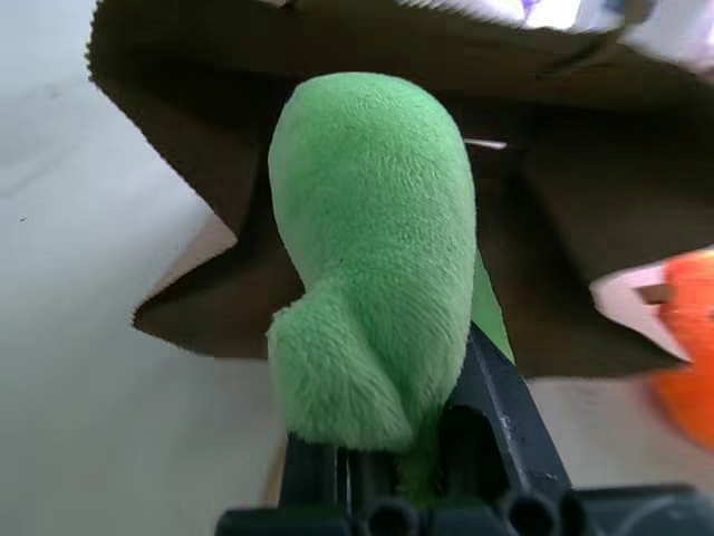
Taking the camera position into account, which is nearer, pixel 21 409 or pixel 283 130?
pixel 283 130

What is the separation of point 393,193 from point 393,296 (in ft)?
0.062

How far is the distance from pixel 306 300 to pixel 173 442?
144 mm

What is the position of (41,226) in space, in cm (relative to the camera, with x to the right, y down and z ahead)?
(-16.6, -2.2, 23.3)

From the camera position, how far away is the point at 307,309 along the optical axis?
0.203 feet

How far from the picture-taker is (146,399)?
0.185 metres

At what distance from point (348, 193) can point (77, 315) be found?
0.614 feet

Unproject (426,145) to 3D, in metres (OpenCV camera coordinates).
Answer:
(0.013, -0.021, 0.077)

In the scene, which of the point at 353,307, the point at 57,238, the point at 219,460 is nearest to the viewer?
the point at 353,307

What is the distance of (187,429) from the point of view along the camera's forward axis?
178mm

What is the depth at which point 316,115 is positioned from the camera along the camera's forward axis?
0.082m

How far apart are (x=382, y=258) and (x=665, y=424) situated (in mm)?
202

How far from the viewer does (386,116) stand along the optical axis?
79 mm

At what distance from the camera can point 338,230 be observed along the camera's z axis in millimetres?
70

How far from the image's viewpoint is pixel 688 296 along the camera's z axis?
18.5cm

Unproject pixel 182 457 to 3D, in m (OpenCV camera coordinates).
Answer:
(-0.066, 0.075, 0.172)

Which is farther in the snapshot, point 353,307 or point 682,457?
point 682,457

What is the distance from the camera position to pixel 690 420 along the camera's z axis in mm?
176

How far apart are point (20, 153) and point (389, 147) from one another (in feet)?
0.943

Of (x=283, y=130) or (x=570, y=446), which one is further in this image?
(x=570, y=446)

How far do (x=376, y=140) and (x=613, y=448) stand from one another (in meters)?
0.185

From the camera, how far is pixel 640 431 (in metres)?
0.193

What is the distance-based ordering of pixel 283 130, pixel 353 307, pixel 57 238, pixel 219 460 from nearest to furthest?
1. pixel 353 307
2. pixel 283 130
3. pixel 219 460
4. pixel 57 238
